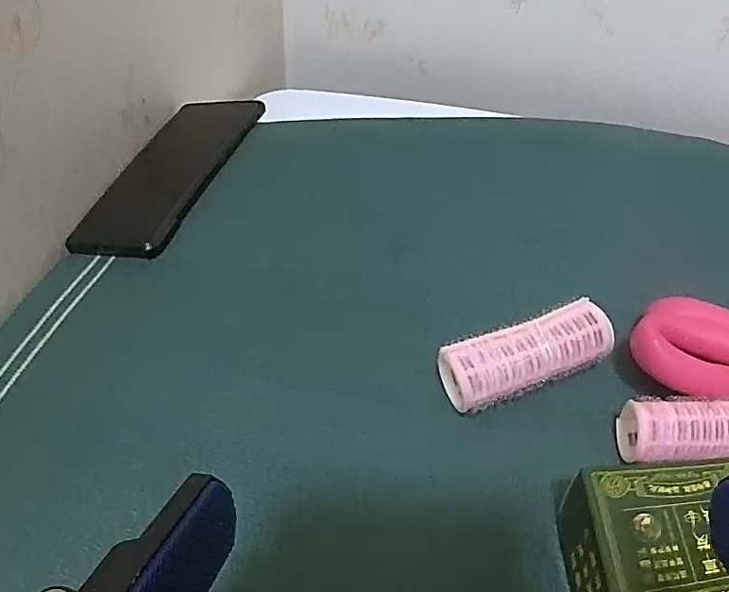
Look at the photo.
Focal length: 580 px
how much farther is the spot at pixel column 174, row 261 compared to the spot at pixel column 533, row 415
9 cm

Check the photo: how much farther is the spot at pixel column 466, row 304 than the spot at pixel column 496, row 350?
5 cm

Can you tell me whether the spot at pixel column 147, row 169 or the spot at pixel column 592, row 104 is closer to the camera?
the spot at pixel column 147, row 169

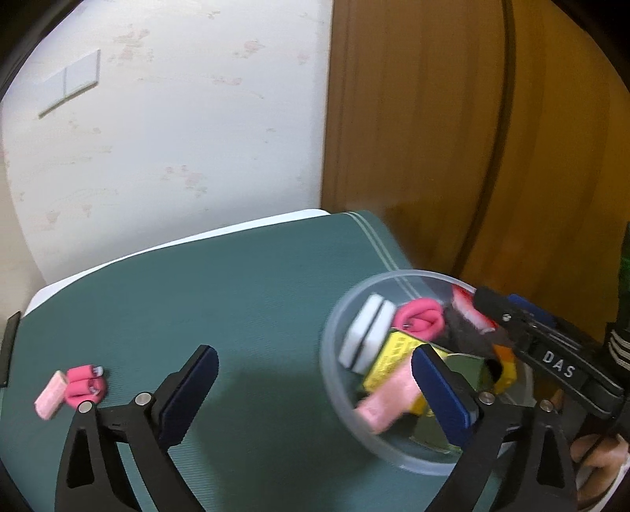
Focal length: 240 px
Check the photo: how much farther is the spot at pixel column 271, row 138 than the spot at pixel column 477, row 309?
32 cm

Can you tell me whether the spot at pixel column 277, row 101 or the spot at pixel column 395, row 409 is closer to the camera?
the spot at pixel column 395, row 409

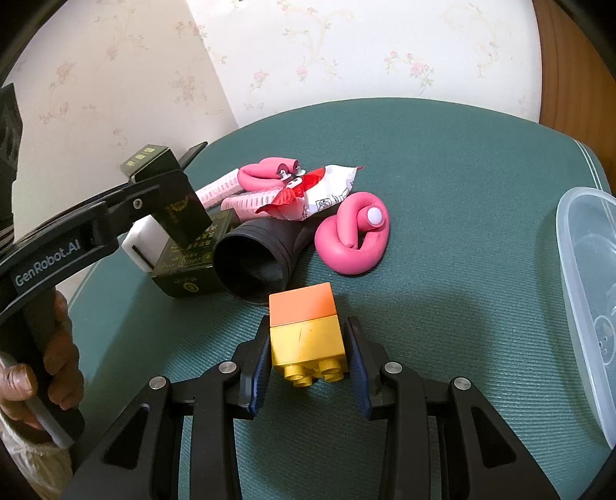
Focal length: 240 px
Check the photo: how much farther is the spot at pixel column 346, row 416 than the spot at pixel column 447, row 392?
3 cm

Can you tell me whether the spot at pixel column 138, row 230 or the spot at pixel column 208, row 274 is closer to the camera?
the spot at pixel column 208, row 274

